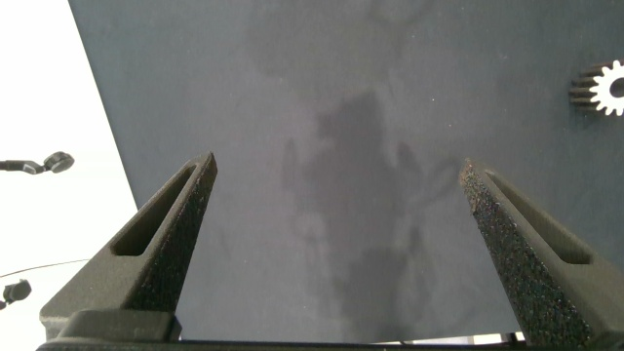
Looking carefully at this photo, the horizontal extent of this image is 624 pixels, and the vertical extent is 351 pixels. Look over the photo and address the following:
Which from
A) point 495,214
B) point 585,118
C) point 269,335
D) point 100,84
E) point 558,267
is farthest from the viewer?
point 269,335

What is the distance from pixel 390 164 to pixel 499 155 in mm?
99

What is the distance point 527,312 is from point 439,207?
0.765ft

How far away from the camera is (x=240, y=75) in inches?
11.84

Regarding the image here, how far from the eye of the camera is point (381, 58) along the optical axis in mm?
283

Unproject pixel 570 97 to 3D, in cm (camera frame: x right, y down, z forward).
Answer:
(22.3, -6.7, 27.0)

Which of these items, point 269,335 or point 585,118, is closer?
point 585,118

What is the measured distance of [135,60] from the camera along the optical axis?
30.9cm

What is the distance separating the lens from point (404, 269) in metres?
0.33

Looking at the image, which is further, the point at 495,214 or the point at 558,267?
the point at 495,214

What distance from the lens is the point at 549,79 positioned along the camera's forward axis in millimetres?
269

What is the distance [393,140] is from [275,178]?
0.399ft

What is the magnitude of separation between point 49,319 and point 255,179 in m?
0.26

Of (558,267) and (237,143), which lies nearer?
(558,267)

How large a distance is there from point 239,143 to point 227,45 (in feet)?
0.30

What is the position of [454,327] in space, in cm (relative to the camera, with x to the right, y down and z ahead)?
(15.2, 16.2, 33.4)

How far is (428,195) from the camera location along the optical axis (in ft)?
1.01

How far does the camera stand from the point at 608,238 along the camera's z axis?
0.965 feet

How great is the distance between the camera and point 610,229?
292 millimetres

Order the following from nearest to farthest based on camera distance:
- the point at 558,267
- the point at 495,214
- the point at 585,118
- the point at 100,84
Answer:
the point at 558,267, the point at 495,214, the point at 585,118, the point at 100,84

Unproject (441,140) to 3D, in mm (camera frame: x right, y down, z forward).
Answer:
(120, -32, 293)

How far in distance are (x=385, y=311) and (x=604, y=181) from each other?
0.24m

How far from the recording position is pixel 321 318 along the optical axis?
352 mm
